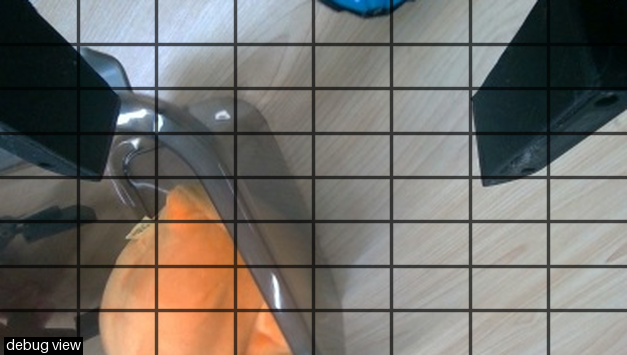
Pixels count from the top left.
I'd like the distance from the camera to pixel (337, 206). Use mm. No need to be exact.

263 mm

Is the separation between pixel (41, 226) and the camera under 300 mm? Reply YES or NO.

YES

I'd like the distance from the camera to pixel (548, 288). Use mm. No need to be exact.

271 mm

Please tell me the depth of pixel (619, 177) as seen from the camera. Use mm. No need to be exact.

233 mm

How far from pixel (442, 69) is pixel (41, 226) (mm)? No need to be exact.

268 mm

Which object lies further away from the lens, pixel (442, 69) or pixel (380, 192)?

pixel (380, 192)

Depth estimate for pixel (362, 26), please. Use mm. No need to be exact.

218 mm

